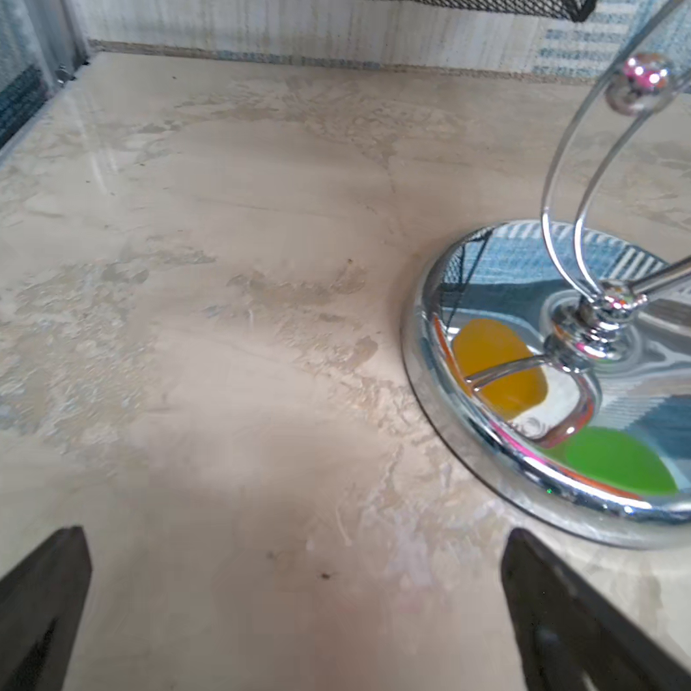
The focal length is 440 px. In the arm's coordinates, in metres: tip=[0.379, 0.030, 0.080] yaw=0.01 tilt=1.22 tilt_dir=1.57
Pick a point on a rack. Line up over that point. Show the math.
Rack: pixel (596, 384)
Where the gripper would land: (289, 614)
Error right in the picture ≈ 0.119 m
Error up in the picture ≈ 0.066 m
Picture right, in the arm's axes = (cos(yaw), sin(yaw)) = (cos(0.01), sin(0.01)) = (1.000, 0.010)
Picture up, in the arm's axes = (-sin(yaw), cos(yaw)) = (-0.010, 1.000)
Move = error right × picture right + error up × picture up = 0.119 × (1.000, 0.010) + 0.066 × (-0.010, 1.000) = (0.118, 0.067) m
Goal = tip + move = (0.379, 0.030) + (0.118, 0.067) = (0.497, 0.097) m
Distance to move = √(0.118² + 0.067²) = 0.136 m
Already lined up (within 0.02 m)? 0.136 ≥ 0.02, so no
